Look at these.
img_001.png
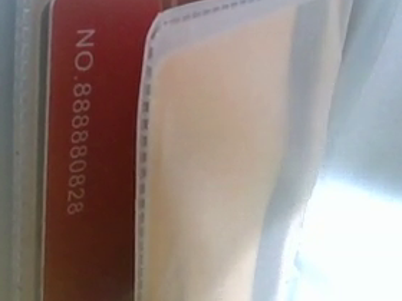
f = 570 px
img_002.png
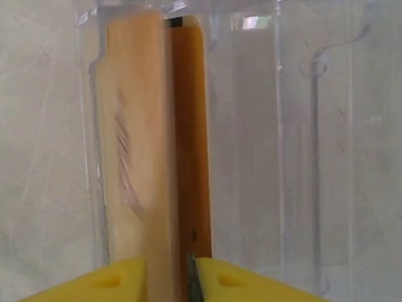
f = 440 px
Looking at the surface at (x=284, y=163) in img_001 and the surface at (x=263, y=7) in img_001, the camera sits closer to the surface at (x=263, y=7) in img_001.
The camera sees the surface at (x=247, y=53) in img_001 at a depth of ten centimetres.
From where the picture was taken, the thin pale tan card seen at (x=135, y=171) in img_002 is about eleven centimetres away.
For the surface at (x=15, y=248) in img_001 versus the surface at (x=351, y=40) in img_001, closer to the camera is the surface at (x=15, y=248) in img_001.
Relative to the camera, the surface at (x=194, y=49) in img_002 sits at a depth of ten centimetres.
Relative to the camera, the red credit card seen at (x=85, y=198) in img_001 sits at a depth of eight centimetres.
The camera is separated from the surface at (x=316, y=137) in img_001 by twelve centimetres.
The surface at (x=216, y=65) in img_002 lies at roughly fifteen centimetres from the camera.
